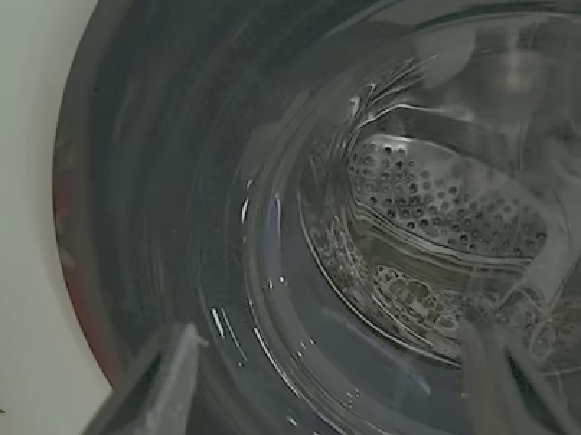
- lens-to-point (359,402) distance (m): 0.474
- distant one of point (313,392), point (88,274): point (313,392)
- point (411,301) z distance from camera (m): 0.441
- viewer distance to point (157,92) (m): 0.345
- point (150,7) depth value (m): 0.326
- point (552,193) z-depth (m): 0.380
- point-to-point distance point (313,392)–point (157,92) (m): 0.226
